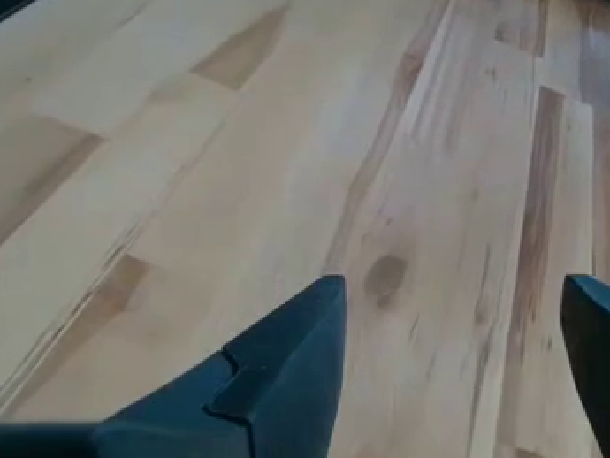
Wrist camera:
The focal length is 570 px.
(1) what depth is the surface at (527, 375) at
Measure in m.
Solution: 0.256 m.
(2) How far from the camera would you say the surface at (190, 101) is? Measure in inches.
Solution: 13.2 in.
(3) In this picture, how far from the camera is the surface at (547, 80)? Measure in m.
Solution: 0.416 m.
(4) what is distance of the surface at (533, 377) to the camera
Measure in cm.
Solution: 25.6 cm.
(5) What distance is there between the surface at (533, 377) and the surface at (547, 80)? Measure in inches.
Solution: 10.1 in.
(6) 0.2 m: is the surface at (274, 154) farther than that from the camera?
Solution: Yes.
